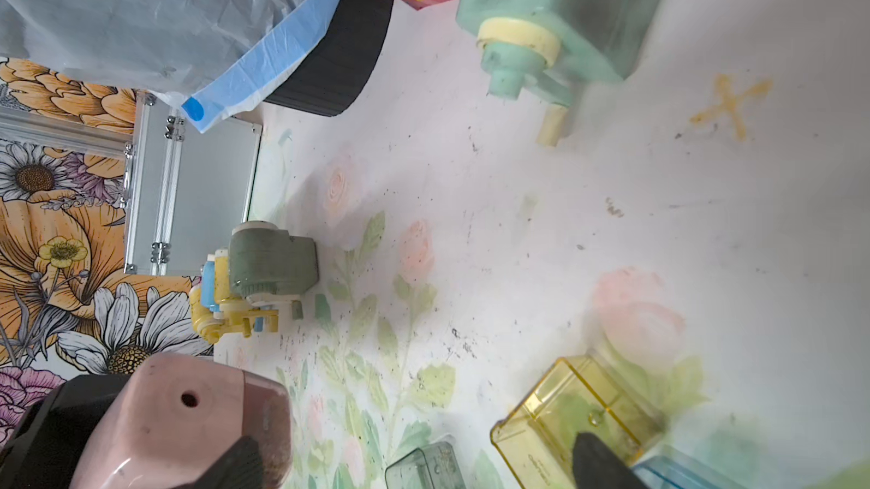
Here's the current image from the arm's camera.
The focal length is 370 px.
Question: In the direction the gripper is pointing, how far off is the shavings at [461, 338]? Tell me briefly.
Answer: Looks like 0.133 m.

Question: How far left/right must the TCP travel to sit in line with the shavings at [461, 338]? Tell me briefly.
Answer: Approximately 0.030 m right.

